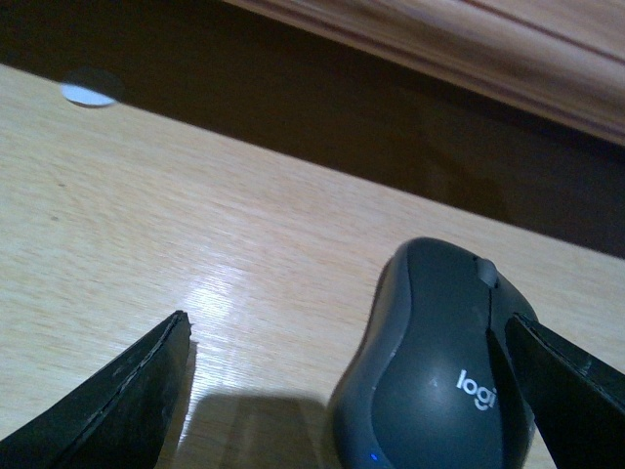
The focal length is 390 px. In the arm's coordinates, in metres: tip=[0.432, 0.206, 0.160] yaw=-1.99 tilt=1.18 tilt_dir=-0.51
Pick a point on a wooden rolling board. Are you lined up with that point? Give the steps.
Wooden rolling board: pixel (140, 215)
Spot straight below the gripper: (308, 373)
Error right in the picture ~ -0.067 m
Error up in the picture ~ 0.052 m
Picture right, in the arm's axes = (cos(yaw), sin(yaw)) = (cos(-1.99), sin(-1.99)) = (-0.407, -0.913)
Picture up, in the arm's axes = (-sin(yaw), cos(yaw)) = (0.913, -0.407)
Move = error right * picture right + error up * picture up = -0.067 * (-0.407, -0.913) + 0.052 * (0.913, -0.407) = (0.075, 0.040) m
New position = tip + move = (0.432, 0.206) + (0.075, 0.040) = (0.507, 0.246) m
Distance to move = sqrt(0.075**2 + 0.040**2) = 0.085 m
Lined up (within 0.02 m)? 0.085 >= 0.02, so no
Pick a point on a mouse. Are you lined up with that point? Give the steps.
Mouse: pixel (426, 398)
Spot straight below the gripper: (308, 373)
Error right in the picture ~ 0.026 m
Error up in the picture ~ -0.014 m
Picture right, in the arm's axes = (cos(yaw), sin(yaw)) = (cos(-1.99), sin(-1.99)) = (-0.407, -0.913)
Picture up, in the arm's axes = (-sin(yaw), cos(yaw)) = (0.913, -0.407)
Move = error right * picture right + error up * picture up = 0.026 * (-0.407, -0.913) + (-0.014) * (0.913, -0.407) = (-0.023, -0.018) m
New position = tip + move = (0.432, 0.206) + (-0.023, -0.018) = (0.409, 0.188) m
Distance to move = sqrt((-0.023)**2 + (-0.018)**2) = 0.029 m
Lined up (within 0.02 m)? 0.029 >= 0.02, so no
